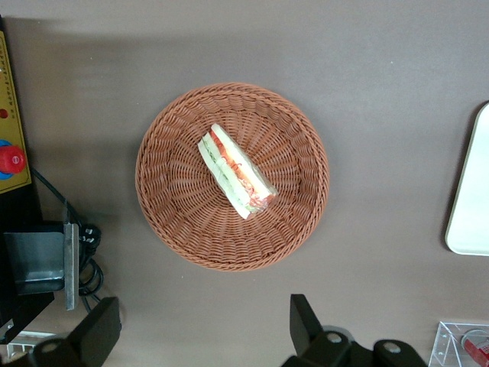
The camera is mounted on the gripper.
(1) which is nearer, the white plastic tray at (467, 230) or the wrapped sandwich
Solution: the wrapped sandwich
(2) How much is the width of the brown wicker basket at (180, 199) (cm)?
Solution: roughly 29 cm
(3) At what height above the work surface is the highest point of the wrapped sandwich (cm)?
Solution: roughly 13 cm
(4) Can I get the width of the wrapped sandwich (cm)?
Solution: roughly 5 cm
